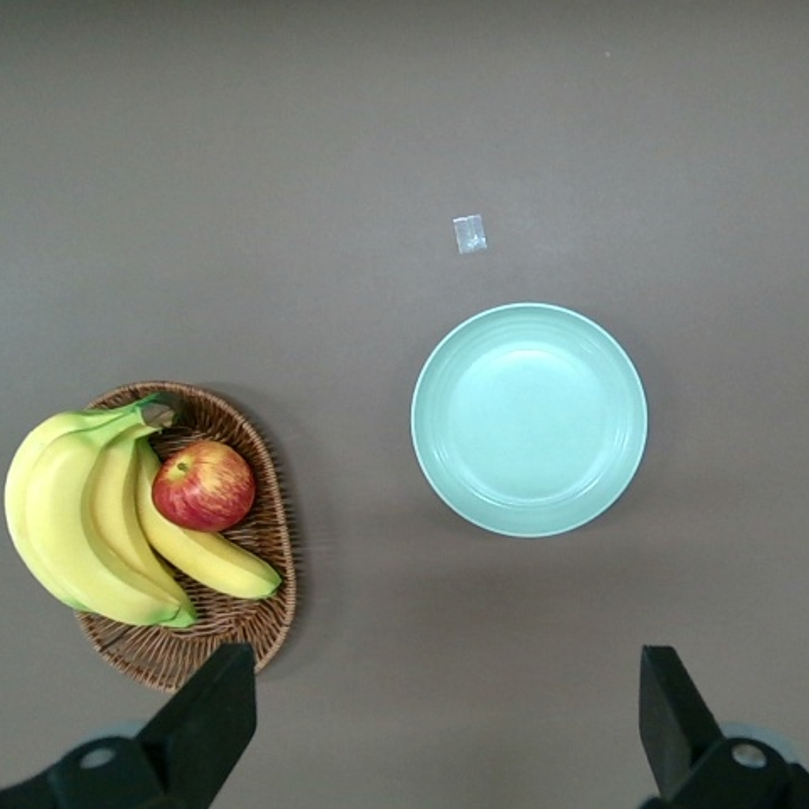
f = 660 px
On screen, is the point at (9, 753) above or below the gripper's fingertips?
below
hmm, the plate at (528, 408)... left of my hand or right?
right
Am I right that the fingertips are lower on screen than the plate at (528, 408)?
yes
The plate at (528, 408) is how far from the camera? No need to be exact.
approximately 57 centimetres
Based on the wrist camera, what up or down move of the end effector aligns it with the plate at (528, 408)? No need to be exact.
up: 3 centimetres
